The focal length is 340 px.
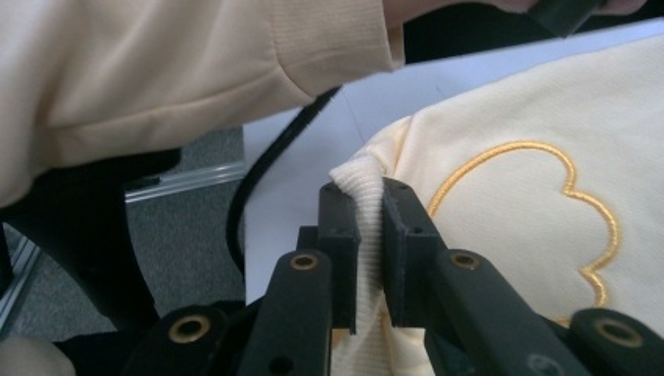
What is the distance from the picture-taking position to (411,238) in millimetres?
77

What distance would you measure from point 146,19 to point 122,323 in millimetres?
349

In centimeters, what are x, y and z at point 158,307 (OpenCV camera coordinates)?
(-47.0, 32.9, 92.3)

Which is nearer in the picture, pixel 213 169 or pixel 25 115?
pixel 25 115

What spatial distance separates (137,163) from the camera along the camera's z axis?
0.25 meters

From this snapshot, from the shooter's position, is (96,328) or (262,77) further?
(96,328)

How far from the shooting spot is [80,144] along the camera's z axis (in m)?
0.22

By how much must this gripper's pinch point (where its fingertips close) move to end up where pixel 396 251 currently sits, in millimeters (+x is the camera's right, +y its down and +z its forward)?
(7, 8, -32)

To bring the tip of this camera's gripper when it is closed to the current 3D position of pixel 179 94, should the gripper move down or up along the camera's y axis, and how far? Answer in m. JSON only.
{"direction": "up", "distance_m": 0.060}

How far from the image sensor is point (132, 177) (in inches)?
10.05

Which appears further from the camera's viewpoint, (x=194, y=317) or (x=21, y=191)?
(x=21, y=191)

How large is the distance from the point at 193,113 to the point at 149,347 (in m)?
0.17

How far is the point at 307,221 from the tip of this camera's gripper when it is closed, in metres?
0.14

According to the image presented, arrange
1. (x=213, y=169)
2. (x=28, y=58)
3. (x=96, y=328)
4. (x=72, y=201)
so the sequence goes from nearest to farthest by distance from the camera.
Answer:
(x=28, y=58), (x=72, y=201), (x=96, y=328), (x=213, y=169)

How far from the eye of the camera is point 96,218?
0.917 ft

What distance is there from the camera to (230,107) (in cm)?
20.0

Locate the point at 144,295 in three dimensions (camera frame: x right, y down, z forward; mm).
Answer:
(-205, 119, 372)

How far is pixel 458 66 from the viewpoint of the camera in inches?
14.30

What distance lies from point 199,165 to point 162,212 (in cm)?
22.8

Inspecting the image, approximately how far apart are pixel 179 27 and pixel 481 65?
307 millimetres

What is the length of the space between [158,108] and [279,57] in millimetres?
81

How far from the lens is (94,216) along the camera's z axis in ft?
0.91

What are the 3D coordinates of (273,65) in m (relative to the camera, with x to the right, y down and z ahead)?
(-0.031, -0.066, 0.183)

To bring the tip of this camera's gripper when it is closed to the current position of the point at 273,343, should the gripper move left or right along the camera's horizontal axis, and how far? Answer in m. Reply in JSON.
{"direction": "left", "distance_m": 0.018}

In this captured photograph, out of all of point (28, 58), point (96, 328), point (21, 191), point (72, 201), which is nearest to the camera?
point (28, 58)

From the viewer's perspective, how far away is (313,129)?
12.47 inches

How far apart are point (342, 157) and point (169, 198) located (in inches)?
41.46
